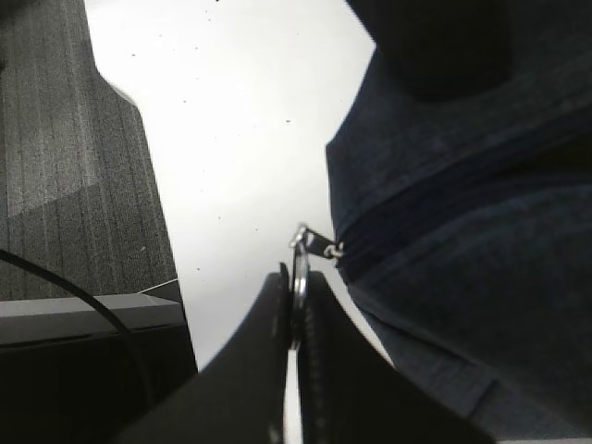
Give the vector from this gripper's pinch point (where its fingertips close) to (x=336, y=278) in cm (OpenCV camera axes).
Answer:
(2.2, 1.5, 12.4)

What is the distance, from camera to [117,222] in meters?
1.218

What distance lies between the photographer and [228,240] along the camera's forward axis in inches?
10.47

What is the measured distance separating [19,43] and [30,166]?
0.538 meters

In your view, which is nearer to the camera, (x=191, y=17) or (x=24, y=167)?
(x=191, y=17)

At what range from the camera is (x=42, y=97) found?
4.789 feet

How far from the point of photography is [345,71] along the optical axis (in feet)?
0.984

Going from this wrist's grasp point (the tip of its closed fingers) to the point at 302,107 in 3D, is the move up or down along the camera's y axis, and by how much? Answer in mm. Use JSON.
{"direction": "up", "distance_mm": 89}

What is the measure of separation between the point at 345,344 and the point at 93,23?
0.368 meters

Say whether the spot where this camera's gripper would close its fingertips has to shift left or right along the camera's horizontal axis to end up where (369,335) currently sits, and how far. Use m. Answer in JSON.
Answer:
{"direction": "right", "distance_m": 0.037}

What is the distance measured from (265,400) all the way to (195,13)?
13.37 inches

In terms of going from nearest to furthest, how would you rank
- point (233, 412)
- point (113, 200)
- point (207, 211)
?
point (233, 412)
point (207, 211)
point (113, 200)

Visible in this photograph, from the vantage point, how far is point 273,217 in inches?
10.50

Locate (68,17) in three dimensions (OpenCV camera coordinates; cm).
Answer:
(-79.6, -65.2, 158.9)

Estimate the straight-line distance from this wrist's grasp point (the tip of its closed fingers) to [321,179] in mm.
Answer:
156

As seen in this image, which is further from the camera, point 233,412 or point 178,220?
point 178,220

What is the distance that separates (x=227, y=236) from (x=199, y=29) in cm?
16.9

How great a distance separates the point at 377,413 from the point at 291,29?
0.304m

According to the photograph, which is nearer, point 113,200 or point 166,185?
point 166,185

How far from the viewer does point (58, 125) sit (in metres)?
1.398

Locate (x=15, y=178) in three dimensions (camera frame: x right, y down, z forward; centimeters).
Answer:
(-83.3, -7.6, 134.9)

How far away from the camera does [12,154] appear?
4.558 feet

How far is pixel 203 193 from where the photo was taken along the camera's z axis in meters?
0.282

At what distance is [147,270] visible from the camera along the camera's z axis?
3.739 feet

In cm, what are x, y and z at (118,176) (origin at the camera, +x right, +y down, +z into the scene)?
(-50.2, -8.0, 127.8)

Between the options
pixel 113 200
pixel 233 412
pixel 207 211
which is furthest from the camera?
pixel 113 200

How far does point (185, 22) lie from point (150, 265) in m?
0.897
